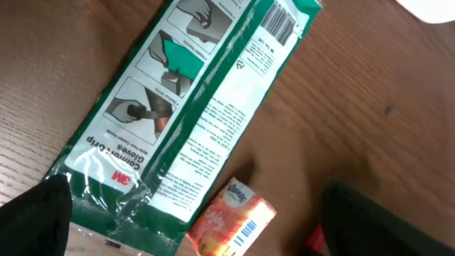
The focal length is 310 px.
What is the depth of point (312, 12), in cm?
32.6
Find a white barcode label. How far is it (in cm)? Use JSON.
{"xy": [278, 23], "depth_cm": 30.7}
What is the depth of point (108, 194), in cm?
26.0
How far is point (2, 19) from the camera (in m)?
0.23
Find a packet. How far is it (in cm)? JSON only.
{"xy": [151, 145], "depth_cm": 26.7}
